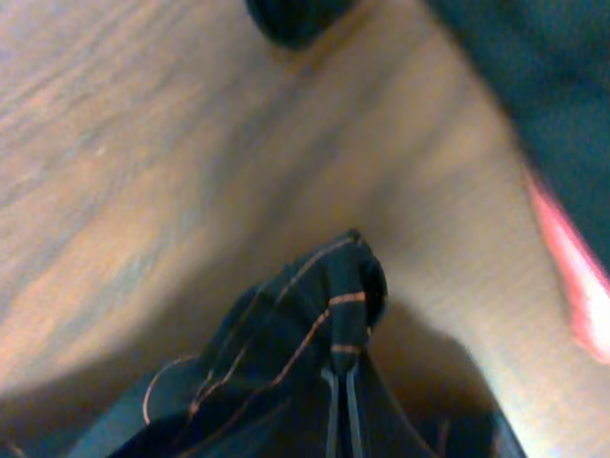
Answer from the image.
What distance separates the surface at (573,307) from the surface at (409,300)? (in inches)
Roughly 2.2 in.
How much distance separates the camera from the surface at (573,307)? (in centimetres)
Roughly 13.3 cm.
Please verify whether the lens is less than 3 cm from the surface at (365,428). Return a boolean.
False
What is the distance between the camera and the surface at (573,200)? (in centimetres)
Roughly 12.5 cm.
